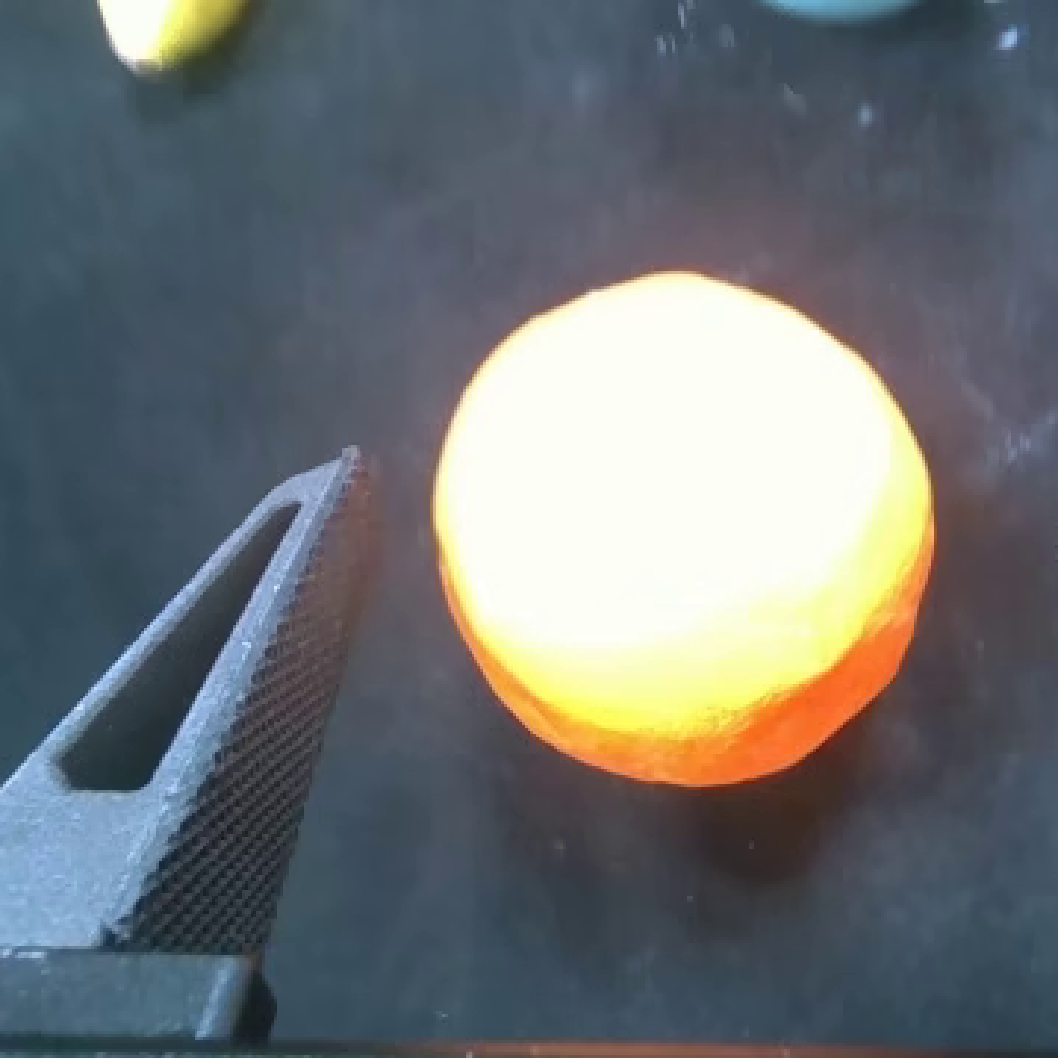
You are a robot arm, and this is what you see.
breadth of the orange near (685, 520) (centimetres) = 6.3
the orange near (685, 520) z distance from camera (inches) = 4.4
